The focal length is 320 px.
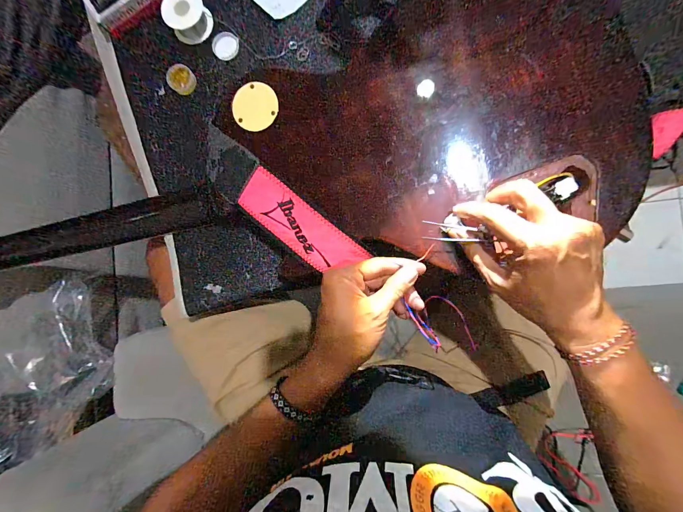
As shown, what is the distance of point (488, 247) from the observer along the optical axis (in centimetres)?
28.6

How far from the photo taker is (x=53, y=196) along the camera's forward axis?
61.8 cm

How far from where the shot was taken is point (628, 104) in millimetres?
300

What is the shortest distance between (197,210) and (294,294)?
6.55 inches

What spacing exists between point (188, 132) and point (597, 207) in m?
0.473

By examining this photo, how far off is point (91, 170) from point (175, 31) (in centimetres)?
46.3

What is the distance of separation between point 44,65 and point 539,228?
2.776 ft

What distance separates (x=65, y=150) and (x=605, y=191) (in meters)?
0.898

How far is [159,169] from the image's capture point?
0.422 meters

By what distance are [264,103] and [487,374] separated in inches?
17.34

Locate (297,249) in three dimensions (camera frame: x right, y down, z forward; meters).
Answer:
(-0.047, -0.007, 0.339)

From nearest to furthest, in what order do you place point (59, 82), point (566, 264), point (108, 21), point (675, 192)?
1. point (566, 264)
2. point (108, 21)
3. point (59, 82)
4. point (675, 192)

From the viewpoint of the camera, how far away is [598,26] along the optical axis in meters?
0.313

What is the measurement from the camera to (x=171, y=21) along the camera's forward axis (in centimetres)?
39.5

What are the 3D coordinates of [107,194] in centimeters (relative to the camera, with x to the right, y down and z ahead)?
(-55.3, -14.6, 75.0)

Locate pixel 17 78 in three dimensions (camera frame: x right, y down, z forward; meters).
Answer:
(-0.560, -0.306, 0.549)

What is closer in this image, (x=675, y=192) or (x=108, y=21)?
(x=108, y=21)

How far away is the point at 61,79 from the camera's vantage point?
623mm

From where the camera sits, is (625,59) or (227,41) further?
(227,41)

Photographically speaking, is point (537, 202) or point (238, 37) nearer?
point (537, 202)

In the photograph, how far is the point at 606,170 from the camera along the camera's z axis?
30.4 centimetres

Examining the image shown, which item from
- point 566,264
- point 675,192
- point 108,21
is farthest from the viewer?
point 675,192

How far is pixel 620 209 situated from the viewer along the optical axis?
0.302 meters
